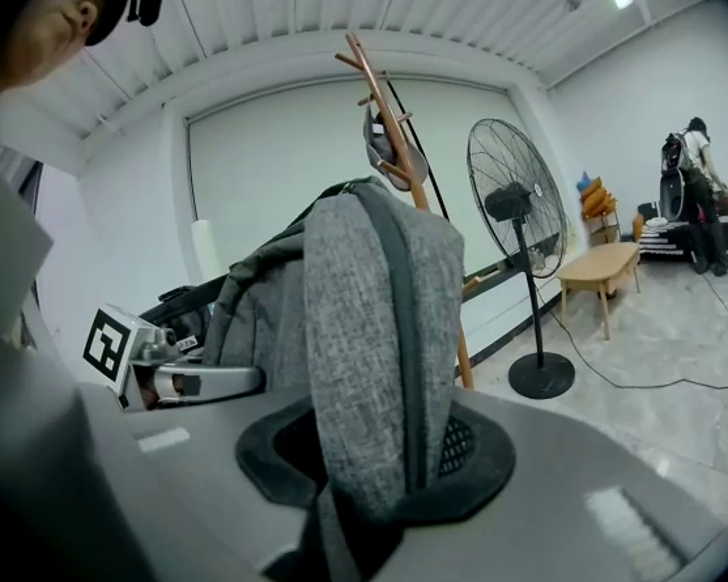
Can you measure the spot at <552, 374> to the spot at <293, 169>, in m?
Answer: 2.14
Which is closest to the camera between the spot at <488, 283> and the spot at <552, 374>?
Answer: spot at <552, 374>
Need the closer of the spot at <293, 169> and the spot at <318, 385> to the camera.
Answer: spot at <318, 385>
In this picture, how far from the camera is the spot at <543, 331>, in m?
Answer: 1.26
Is the spot at <353, 415> farther from the camera than the spot at <330, 114>? Yes or no?
Answer: No.
Give me the direct distance from the spot at <353, 415> to the spot at <488, 283>. Answer in m.
Answer: 2.11
Measure the straight-line distance from the spot at <318, 385> to the spot at <543, 331>. Answer in m.
Answer: 1.94
